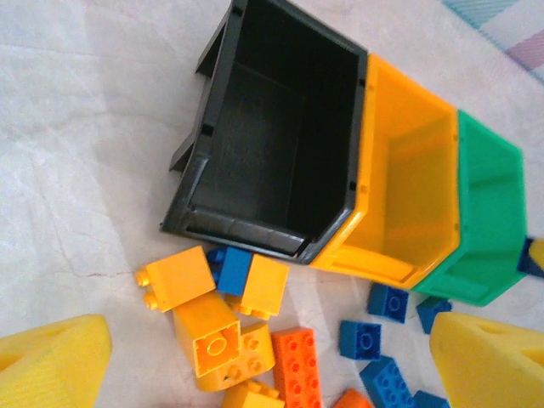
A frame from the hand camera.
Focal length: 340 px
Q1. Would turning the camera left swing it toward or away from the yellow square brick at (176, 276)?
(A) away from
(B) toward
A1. (B)

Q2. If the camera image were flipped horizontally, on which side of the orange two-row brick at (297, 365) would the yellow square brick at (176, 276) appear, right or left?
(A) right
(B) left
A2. (A)

